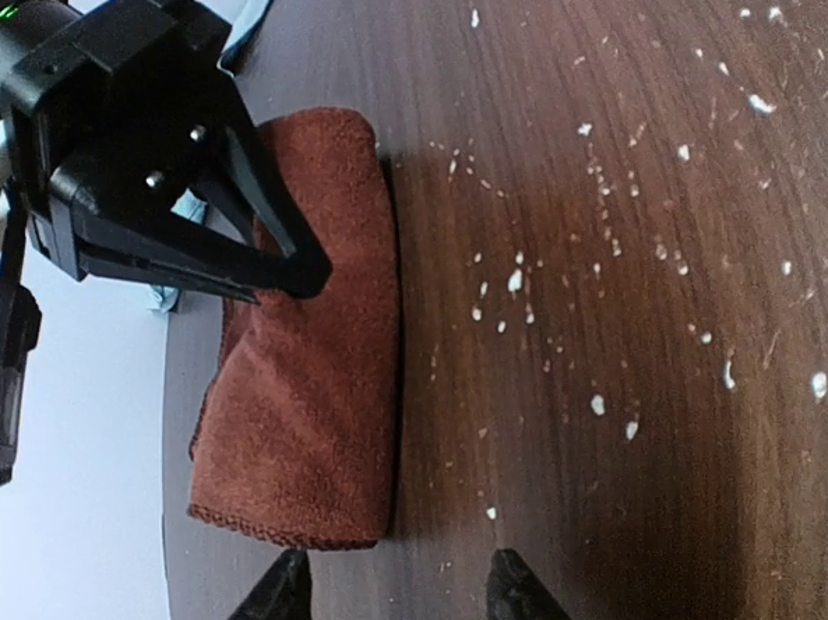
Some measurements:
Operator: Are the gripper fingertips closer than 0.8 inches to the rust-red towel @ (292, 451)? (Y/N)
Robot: N.
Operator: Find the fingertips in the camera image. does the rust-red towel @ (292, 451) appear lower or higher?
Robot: Higher.
